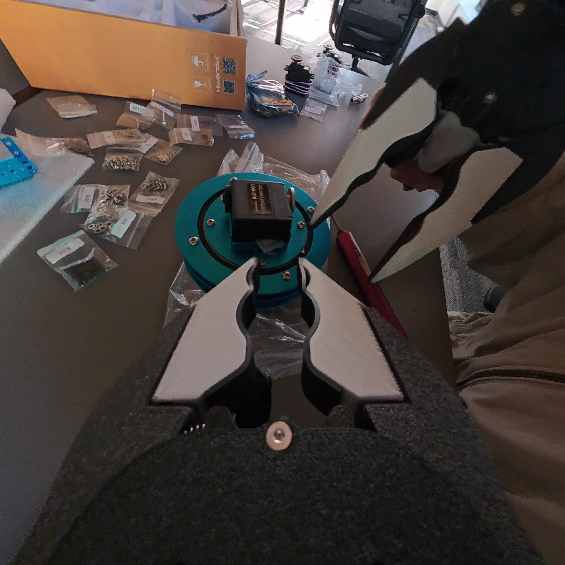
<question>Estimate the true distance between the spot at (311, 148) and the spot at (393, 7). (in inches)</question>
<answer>About 81.2 in</answer>
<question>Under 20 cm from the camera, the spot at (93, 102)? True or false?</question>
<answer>False</answer>
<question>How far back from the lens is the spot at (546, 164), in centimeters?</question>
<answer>About 12.9 cm</answer>
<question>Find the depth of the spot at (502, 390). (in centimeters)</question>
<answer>About 20.0 cm</answer>
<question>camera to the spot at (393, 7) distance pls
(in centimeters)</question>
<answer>About 153.4 cm</answer>
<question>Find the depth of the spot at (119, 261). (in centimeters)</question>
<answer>About 22.9 cm</answer>
